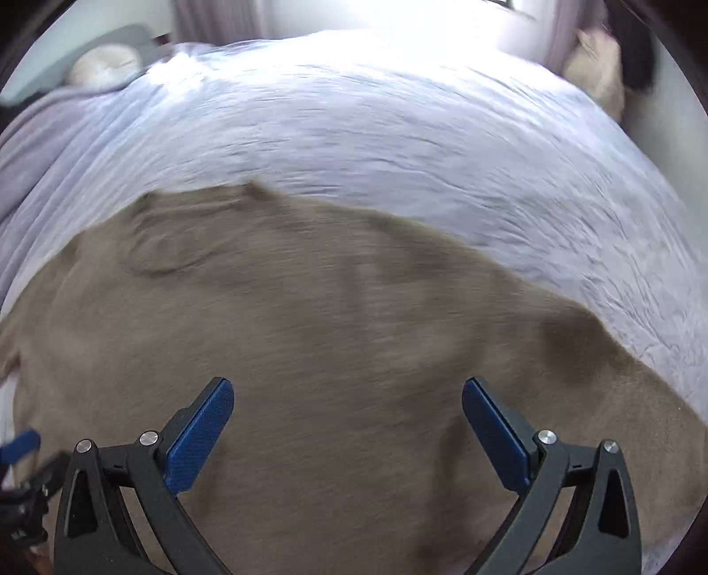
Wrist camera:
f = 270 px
(1) what is distance of the sweater located at (332, 354) to the camera
Use inches.
Solution: 4.7 in
(2) distance from the sweater located at (332, 354) to point (575, 290)? Use inches.
Solution: 6.0 in
(3) Which lies at the greater depth: point (242, 210) or the bedspread located at (398, 132)?
Solution: the bedspread located at (398, 132)
(4) Looking at this photo, is point (379, 314) farther from the camera than point (467, 186)? (Y/N)
Solution: N
(5) What distance separates point (575, 290) from the camera? Use inches.
Solution: 4.9 in
(6) Find the depth of point (485, 507). Use inches.
Solution: 3.2 in
(7) Estimate depth: point (404, 290). Use inches.
Solution: 5.0 in
